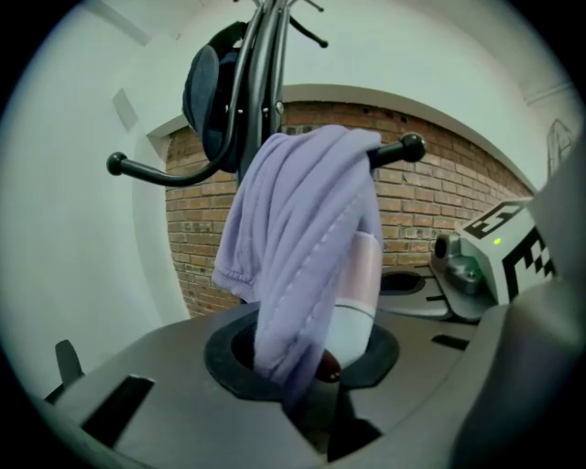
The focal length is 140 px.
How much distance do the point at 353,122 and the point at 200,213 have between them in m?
0.793

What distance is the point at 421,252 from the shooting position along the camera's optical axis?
0.501m

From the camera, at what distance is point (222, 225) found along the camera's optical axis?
58.2 cm

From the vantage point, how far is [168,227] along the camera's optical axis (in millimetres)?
626

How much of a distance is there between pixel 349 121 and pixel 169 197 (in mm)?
953

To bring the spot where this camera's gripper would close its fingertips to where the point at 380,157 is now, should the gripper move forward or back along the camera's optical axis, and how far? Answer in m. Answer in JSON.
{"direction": "back", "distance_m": 0.019}

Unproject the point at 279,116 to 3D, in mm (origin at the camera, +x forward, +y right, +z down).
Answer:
(108, -14, -109)

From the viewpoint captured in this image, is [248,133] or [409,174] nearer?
[248,133]

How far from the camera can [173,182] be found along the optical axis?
0.304 ft

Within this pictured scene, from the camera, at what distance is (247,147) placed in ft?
0.359

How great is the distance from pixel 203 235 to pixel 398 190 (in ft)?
2.943

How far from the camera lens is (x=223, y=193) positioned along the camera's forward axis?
1.830ft

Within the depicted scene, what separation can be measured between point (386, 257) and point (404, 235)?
0.122 metres

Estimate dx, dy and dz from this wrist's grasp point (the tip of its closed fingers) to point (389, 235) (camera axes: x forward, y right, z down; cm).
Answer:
(40.0, 38.6, -4.0)

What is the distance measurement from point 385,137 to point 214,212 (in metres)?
0.809

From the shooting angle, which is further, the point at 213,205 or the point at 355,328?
the point at 213,205

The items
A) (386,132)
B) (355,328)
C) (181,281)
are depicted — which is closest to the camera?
(355,328)

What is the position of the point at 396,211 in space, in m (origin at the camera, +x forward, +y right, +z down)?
(0.490, 0.415, -0.088)

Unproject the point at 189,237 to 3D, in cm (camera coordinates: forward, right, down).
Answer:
(61.7, -54.8, 2.6)

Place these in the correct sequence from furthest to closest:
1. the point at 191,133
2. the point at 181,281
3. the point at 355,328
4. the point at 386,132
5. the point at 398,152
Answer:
the point at 181,281
the point at 191,133
the point at 386,132
the point at 398,152
the point at 355,328

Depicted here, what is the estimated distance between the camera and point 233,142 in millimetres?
103

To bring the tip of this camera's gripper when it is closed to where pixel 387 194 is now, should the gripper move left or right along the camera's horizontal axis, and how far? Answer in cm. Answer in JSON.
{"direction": "right", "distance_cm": 36.5}

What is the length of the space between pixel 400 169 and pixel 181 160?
103.6 centimetres

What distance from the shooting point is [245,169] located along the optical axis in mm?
117

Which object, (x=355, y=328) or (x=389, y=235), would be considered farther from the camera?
(x=389, y=235)

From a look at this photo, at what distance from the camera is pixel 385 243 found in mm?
516

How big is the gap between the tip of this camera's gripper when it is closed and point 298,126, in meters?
0.602
